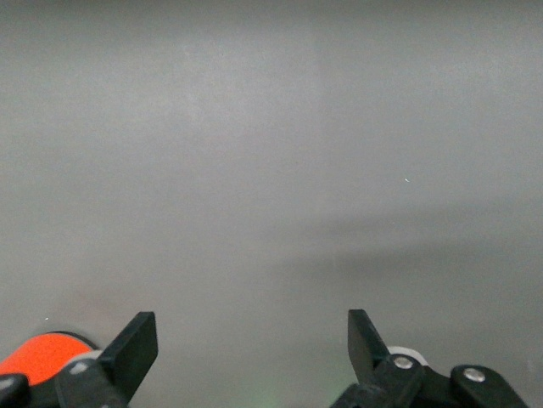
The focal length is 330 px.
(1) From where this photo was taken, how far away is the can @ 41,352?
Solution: 0.589 meters
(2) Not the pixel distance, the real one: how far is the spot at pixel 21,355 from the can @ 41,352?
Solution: 0.033 meters
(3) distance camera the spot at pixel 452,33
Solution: 0.519 meters
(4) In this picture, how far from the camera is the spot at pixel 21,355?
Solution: 0.585 meters
